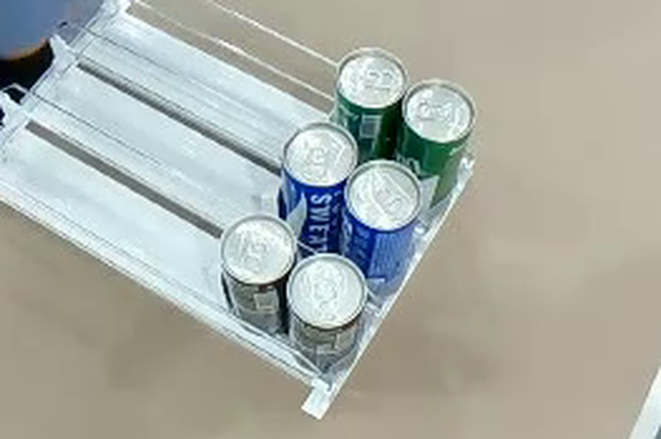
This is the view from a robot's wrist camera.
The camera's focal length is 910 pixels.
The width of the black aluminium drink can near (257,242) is 1.7 inches.
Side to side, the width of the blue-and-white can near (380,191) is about 1.9 inches.
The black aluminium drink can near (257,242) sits 23.7 inches from the camera.
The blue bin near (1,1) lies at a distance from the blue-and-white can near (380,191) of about 10.9 inches.
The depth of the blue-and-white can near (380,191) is 23.3 inches.
